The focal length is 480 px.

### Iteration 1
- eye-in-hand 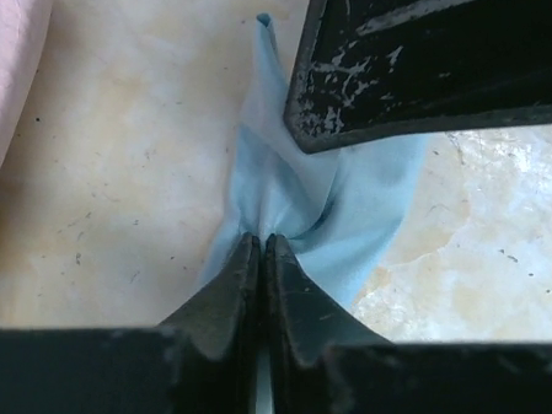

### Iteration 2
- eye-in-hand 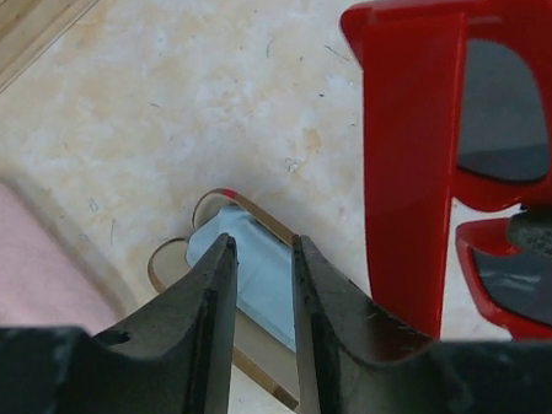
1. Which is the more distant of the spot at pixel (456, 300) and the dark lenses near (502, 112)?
the spot at pixel (456, 300)
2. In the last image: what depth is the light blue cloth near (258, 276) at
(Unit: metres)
0.336 metres
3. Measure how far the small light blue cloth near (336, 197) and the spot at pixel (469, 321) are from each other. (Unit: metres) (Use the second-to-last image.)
0.057 metres
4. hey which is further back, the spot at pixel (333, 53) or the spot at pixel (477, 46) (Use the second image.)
the spot at pixel (333, 53)
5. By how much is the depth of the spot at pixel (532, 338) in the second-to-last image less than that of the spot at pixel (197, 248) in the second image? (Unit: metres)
0.308 metres
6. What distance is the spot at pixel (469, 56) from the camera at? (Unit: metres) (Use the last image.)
0.087 metres
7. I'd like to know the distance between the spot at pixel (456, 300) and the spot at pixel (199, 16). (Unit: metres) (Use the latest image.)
0.301 metres
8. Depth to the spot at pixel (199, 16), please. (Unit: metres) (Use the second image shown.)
0.387 metres
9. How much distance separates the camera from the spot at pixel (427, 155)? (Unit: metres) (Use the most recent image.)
0.084 metres
